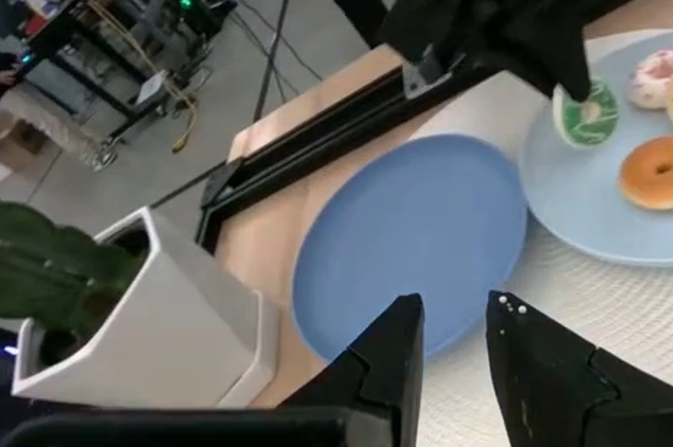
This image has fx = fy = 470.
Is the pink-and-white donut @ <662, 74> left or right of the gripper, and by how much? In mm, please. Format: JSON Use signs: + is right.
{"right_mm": 159}
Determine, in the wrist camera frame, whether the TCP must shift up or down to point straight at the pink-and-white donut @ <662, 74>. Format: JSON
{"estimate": "up"}
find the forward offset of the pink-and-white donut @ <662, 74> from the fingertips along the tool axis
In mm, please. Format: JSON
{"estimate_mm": 228}
